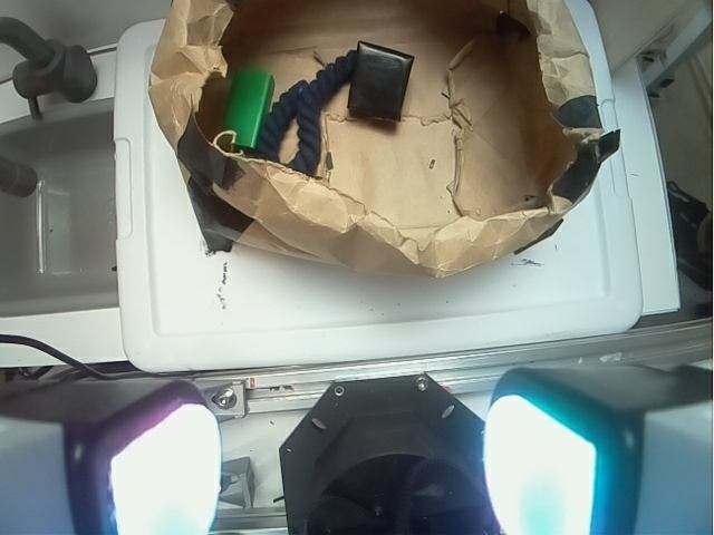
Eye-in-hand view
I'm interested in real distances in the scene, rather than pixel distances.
range the spot at pixel [51, 314] to the spot at pixel [257, 54]: 27.0 cm
black box position in the image: [379, 79]
